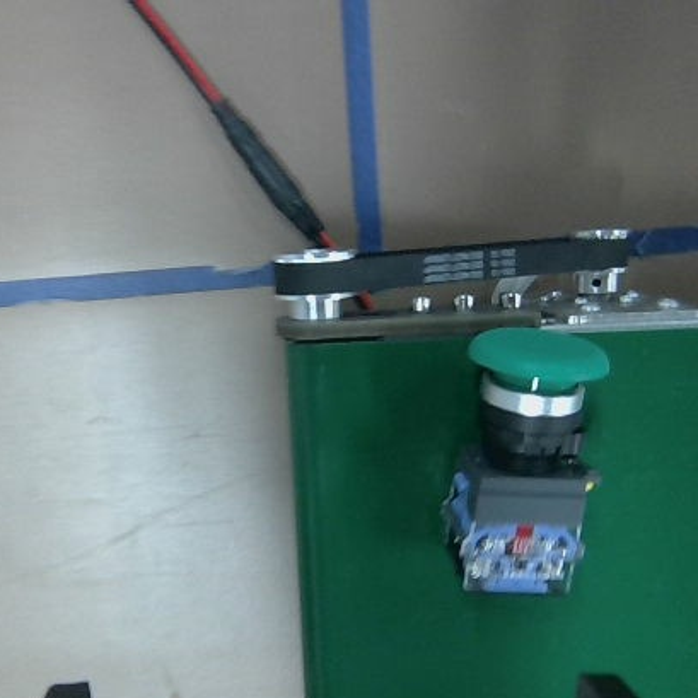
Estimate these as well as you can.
Input: How far does the camera sit from the green-capped button @ (528, 359)?
Output: 9.0in
Input: how long the green-capped button @ (528, 359) is?
Output: 1.6in
